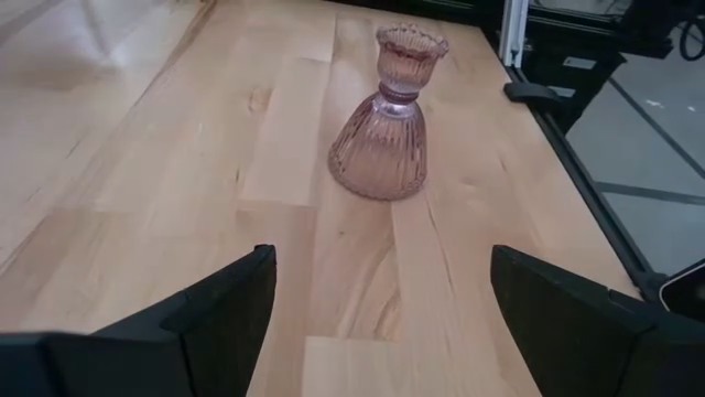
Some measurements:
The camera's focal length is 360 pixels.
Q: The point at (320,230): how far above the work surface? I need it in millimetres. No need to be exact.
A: 0 millimetres
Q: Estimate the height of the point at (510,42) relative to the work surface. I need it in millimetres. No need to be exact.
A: 18 millimetres
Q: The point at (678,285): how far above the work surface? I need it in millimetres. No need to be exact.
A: 25 millimetres
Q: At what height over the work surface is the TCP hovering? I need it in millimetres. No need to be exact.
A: 74 millimetres
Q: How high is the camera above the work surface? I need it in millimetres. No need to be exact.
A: 164 millimetres
